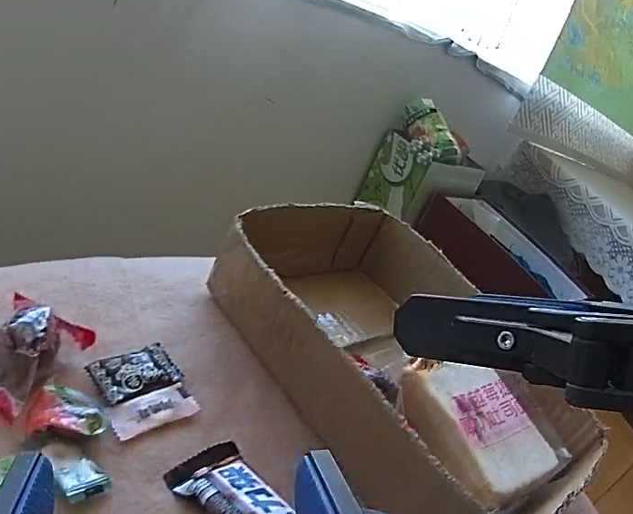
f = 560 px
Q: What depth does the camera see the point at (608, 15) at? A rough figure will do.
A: About 1136mm.
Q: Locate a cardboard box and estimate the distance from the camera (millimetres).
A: (276, 296), 313mm
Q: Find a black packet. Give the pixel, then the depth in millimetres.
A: (135, 372), 285mm
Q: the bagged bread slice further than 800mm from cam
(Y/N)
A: N.
